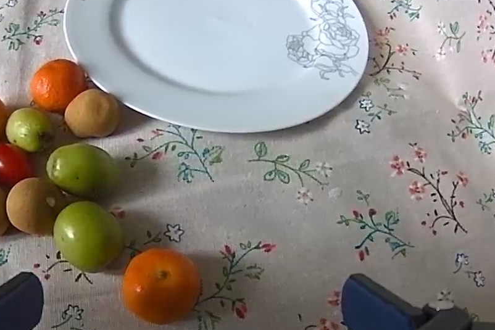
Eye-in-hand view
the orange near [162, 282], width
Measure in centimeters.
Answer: I'd estimate 3.2 centimeters.
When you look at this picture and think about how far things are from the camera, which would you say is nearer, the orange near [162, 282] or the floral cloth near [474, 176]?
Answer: The orange.
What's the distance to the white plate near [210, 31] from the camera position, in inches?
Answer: 11.7 inches, roughly.
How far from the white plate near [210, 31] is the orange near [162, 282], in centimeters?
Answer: Around 18.0 centimeters.
